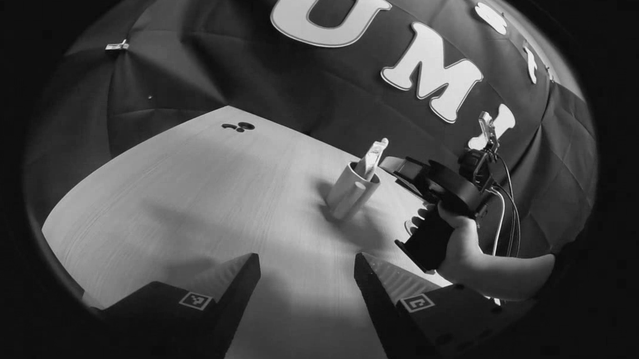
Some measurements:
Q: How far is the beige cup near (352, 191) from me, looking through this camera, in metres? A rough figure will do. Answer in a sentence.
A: The depth of the beige cup near (352, 191) is 0.31 meters.
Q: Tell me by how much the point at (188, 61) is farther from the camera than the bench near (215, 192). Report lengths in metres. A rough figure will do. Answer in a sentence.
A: How much farther the point at (188, 61) is than the bench near (215, 192) from the camera: 0.12 meters.
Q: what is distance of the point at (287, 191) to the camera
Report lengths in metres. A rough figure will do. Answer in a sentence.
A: The point at (287, 191) sits 0.37 meters from the camera.
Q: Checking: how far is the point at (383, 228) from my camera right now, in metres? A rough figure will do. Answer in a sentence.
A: From the look of it, the point at (383, 228) is 0.40 meters from the camera.
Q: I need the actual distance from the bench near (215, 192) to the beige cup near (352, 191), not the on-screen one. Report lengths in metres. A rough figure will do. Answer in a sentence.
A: The distance from the bench near (215, 192) to the beige cup near (352, 191) is 0.22 meters.
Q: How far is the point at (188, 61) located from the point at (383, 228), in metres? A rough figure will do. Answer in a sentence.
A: Going straight from the point at (188, 61) to the point at (383, 228) covers 0.79 meters.
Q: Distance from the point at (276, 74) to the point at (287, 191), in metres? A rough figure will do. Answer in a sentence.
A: The vector from the point at (287, 191) to the point at (276, 74) has a length of 0.43 meters.
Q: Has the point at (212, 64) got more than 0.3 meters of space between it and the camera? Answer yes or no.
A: Yes.
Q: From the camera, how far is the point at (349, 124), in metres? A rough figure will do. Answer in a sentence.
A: The point at (349, 124) is at a depth of 0.63 meters.
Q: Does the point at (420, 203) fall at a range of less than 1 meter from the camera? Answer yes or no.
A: Yes.
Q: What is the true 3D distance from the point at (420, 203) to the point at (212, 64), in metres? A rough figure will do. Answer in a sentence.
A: The Euclidean distance from the point at (420, 203) to the point at (212, 64) measures 0.90 meters.
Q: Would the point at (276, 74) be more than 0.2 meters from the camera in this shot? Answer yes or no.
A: Yes.
